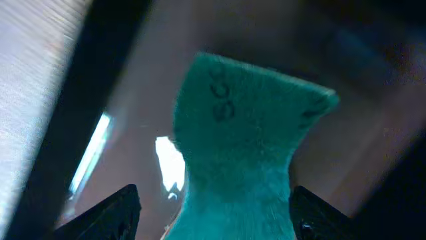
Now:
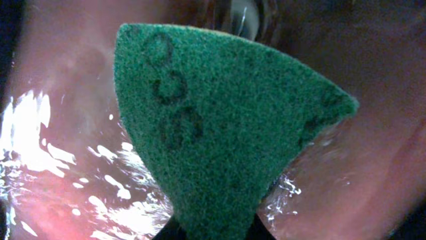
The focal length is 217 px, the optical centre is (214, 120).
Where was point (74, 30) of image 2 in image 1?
[152, 73]
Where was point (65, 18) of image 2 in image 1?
[148, 67]
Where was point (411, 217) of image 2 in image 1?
[355, 218]
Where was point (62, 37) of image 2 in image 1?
[143, 76]
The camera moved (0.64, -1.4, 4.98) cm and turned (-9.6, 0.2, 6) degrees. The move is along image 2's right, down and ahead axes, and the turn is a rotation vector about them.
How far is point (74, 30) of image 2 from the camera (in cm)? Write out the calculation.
Match in image 1: (152, 73)
Lens distortion: small
With the camera's turn undone = (152, 73) rotated by (9.6, -0.2, -6) degrees = (141, 40)
Shift in x = 141 - 74 = 67 px
Pixels from centre = 141 - 214 = -73 px
Depth = (focal length · move right - pixels from centre · move ahead) / shift = (217 · 0.64 - (-73) · 4.98) / 67 = (138.88 - (-363.54)) / 67 = 502.42 / 67 = 7.5 cm
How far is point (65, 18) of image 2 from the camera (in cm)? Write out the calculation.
Match in image 1: (148, 67)
Lens distortion: small
With the camera's turn undone = (148, 67) rotated by (9.6, -0.2, -6) degrees = (136, 34)
Shift in x = 136 - 65 = 71 px
Pixels from centre = 136 - 214 = -78 px
Depth = (focal length · move right - pixels from centre · move ahead) / shift = (217 · 0.64 - (-78) · 4.98) / 71 = (138.88 - (-388.44)) / 71 = 527.32 / 71 = 7.4 cm
